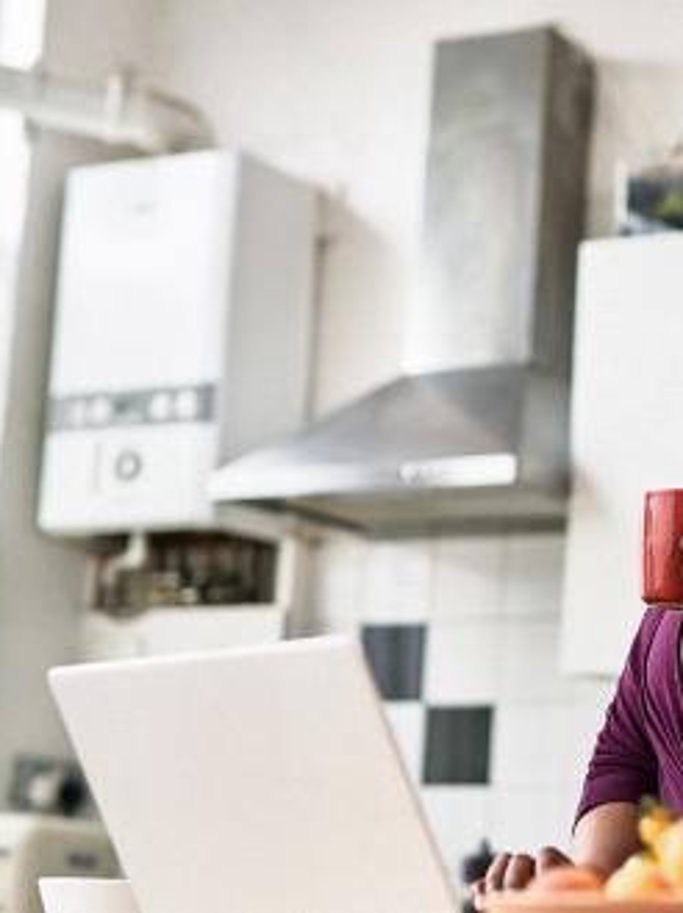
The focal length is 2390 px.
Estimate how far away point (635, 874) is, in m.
1.16
